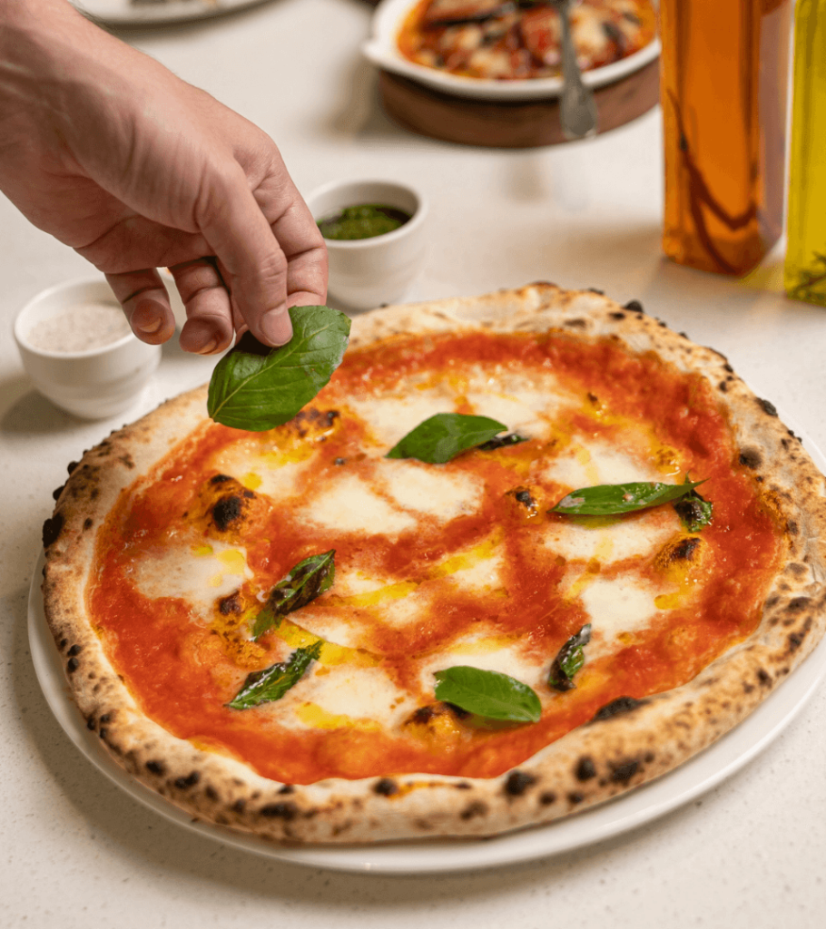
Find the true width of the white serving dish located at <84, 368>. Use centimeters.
6.9 centimeters
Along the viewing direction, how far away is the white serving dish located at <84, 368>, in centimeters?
72.3 centimeters
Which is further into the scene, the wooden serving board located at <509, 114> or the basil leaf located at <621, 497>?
the wooden serving board
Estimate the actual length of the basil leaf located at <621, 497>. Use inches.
2.5 inches
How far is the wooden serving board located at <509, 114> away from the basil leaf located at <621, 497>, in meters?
0.391 meters
